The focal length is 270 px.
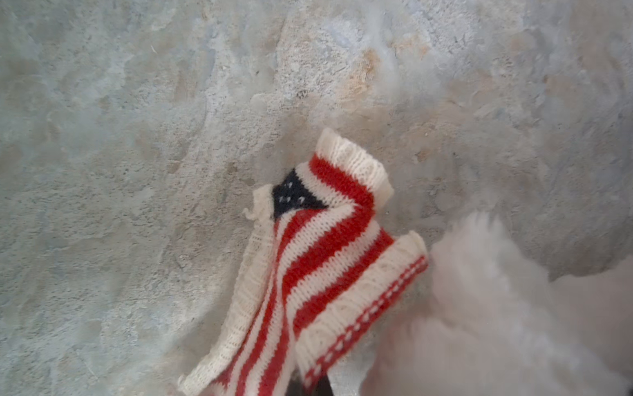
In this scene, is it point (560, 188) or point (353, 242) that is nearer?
point (353, 242)

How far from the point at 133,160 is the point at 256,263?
93 mm

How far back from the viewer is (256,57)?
0.558ft

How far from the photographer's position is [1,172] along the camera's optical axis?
0.155 metres

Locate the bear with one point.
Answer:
(482, 347)

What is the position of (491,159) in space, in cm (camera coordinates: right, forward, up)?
(11.5, 18.8, 2.2)

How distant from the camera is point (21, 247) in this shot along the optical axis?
15.5cm

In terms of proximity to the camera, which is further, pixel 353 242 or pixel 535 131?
pixel 535 131

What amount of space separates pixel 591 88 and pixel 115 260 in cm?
32.3

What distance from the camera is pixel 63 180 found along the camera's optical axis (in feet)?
0.519

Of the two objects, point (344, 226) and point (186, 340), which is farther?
point (186, 340)

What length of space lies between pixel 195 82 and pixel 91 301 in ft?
0.461

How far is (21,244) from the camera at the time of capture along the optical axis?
155mm

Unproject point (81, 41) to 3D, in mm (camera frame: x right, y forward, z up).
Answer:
(-134, 160, 82)

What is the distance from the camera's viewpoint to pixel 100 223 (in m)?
0.160

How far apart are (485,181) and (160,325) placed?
229mm

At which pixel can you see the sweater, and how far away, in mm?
(312, 261), 105 mm

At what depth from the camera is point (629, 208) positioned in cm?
20.0

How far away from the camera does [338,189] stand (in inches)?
5.36
